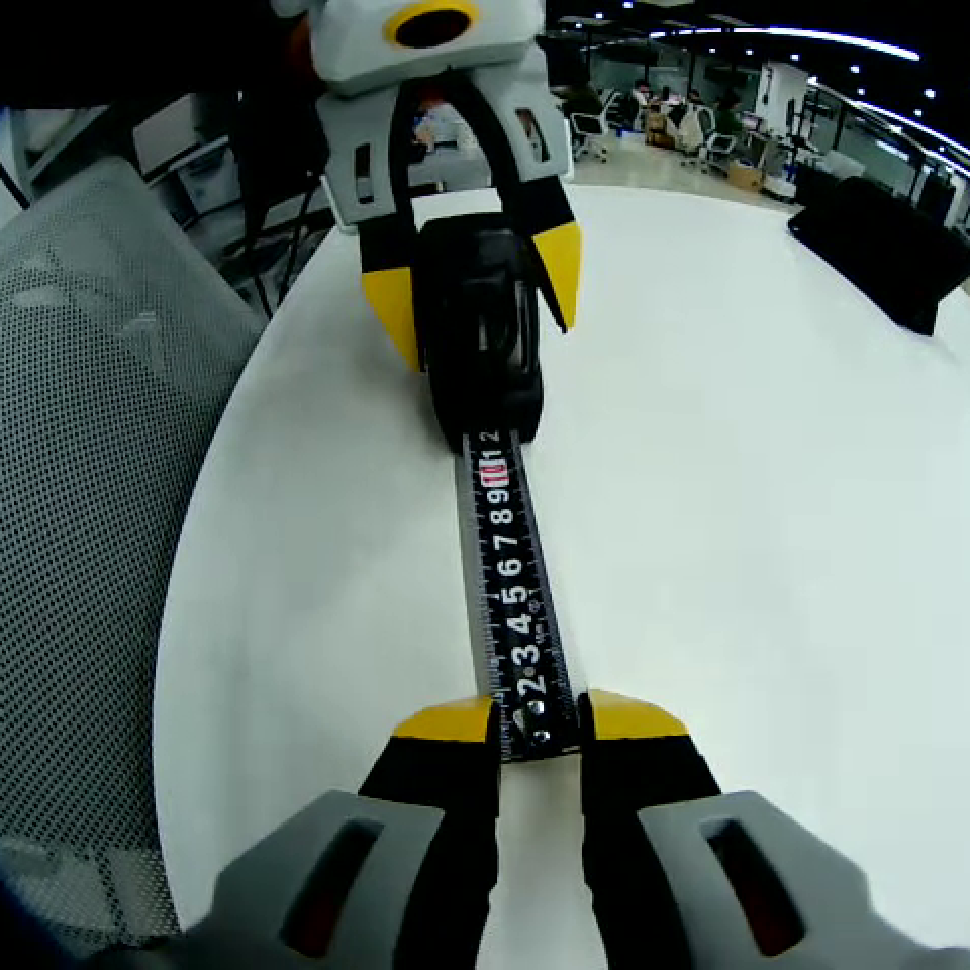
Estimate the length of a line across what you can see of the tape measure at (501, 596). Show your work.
True size: about 2.5 cm
Edge pixels: (472, 603), (549, 587)
Size in pixels = sqrt((549 - 472)^2 + (603 - 587)^2) = 79 px
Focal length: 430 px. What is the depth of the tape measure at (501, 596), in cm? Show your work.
Distance from the camera = focal length * true size / size in pixels = 430 * 2.5 / 79 = 13.6 cm
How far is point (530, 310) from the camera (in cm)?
14.9
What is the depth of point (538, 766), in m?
0.111
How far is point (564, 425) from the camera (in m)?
0.190
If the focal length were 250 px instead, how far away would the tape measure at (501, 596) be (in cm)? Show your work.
Distance from the camera = focal length * true size / size in pixels = 250 * 2.5 / 79 = 7.9 cm
